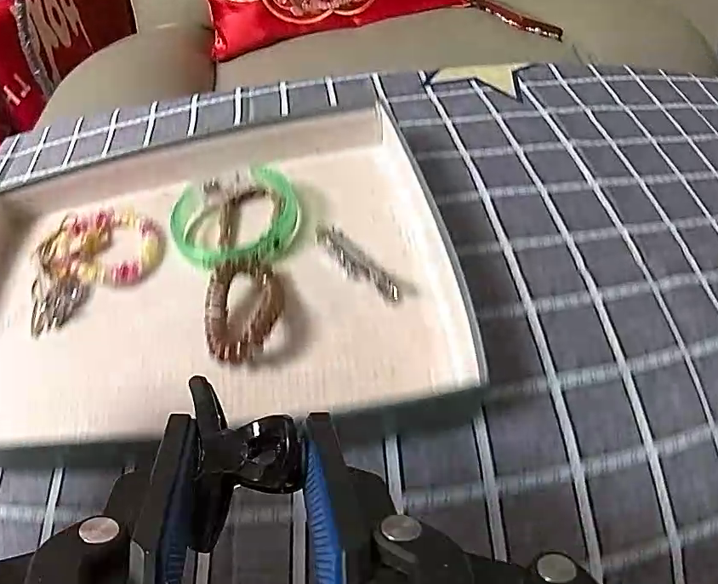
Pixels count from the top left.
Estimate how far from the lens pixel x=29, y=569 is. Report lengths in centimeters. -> ~5.5 cm
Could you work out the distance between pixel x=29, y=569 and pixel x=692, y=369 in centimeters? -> ~27.3 cm
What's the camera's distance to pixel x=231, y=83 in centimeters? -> ~68.0 cm
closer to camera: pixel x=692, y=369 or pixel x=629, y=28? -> Pixel x=692, y=369
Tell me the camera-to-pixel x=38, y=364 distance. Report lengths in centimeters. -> ~24.7 cm
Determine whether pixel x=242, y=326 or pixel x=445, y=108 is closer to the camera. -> Pixel x=242, y=326
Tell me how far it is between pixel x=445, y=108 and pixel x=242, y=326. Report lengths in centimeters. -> ~23.4 cm
